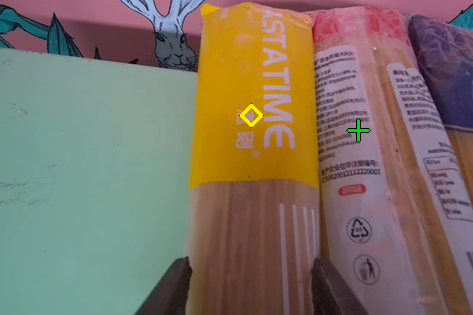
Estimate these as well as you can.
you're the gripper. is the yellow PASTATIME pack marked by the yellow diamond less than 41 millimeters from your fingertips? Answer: no
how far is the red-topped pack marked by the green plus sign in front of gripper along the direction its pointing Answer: approx. 59 millimeters
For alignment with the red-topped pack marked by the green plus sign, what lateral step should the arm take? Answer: 62 millimeters to the right
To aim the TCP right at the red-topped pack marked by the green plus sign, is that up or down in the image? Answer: up
